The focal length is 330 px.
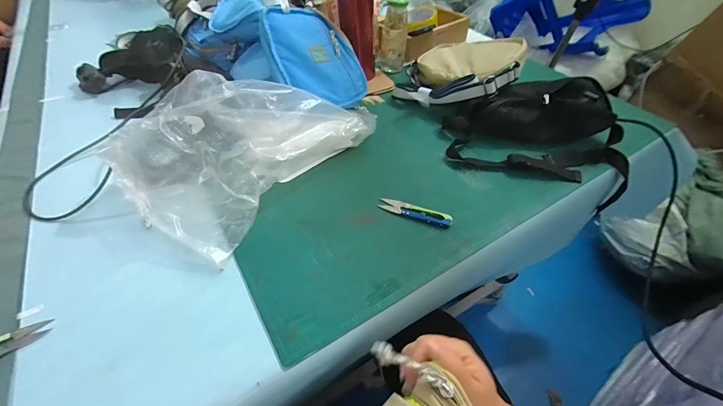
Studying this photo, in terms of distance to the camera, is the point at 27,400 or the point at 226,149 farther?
the point at 226,149

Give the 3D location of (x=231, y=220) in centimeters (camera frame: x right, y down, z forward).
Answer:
(-19.3, 2.7, 48.5)

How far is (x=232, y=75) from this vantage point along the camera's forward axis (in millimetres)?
736

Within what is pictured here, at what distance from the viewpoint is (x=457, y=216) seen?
522mm

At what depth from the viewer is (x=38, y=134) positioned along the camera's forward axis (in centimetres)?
68.2

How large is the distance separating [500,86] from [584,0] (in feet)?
2.953

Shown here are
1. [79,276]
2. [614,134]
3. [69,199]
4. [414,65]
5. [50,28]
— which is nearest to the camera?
[79,276]

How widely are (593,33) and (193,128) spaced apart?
1.667m

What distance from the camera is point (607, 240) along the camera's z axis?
1243mm

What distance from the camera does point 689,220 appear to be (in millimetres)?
1043

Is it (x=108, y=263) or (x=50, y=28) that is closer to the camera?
(x=108, y=263)

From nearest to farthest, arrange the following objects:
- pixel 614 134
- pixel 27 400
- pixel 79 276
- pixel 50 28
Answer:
pixel 27 400 < pixel 79 276 < pixel 614 134 < pixel 50 28

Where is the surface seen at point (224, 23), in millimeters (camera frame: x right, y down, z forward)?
(-301, -395, 720)

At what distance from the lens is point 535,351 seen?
1093 mm

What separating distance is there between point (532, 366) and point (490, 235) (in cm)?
82.8

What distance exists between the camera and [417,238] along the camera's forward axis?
1.628 feet

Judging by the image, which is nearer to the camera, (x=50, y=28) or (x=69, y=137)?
(x=69, y=137)

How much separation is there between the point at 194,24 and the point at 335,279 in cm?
79.0

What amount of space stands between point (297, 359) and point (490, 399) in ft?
0.696

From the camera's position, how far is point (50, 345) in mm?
392

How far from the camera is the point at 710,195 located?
1.046m

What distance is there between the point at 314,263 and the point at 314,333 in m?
0.099

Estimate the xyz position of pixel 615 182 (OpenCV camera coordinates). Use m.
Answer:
(0.486, -0.039, 0.625)
